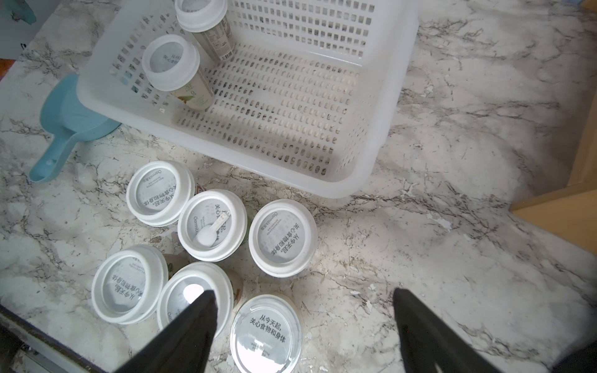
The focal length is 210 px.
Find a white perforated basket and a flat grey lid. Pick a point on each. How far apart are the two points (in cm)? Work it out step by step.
White perforated basket: pixel (342, 185), depth ≈ 18.6 cm
Flat grey lid: pixel (264, 333), depth ≈ 20.3 cm
Offset across the image ≈ 15.2 cm
Depth offset = 20.3 - 18.6 = 1.7 cm
Total distance = sqrt(offset across the image^2 + depth offset^2) = sqrt(15.2^2 + 1.7^2) = 15.3 cm
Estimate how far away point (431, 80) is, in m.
0.321
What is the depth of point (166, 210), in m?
0.218
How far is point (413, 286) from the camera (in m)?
0.254
